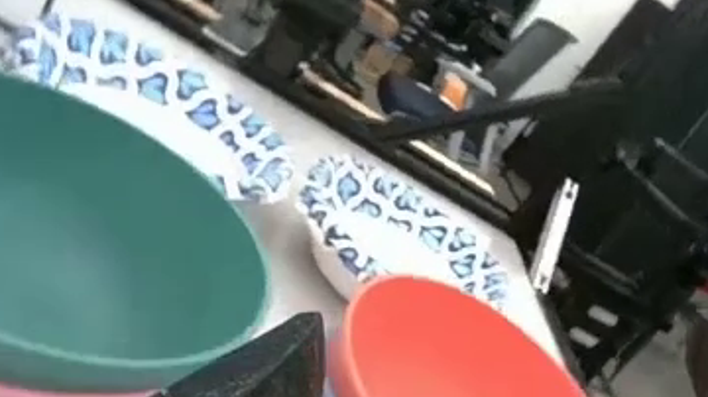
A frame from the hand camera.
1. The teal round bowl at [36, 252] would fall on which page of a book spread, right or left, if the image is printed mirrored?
right
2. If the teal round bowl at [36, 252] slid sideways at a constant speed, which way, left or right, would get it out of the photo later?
right
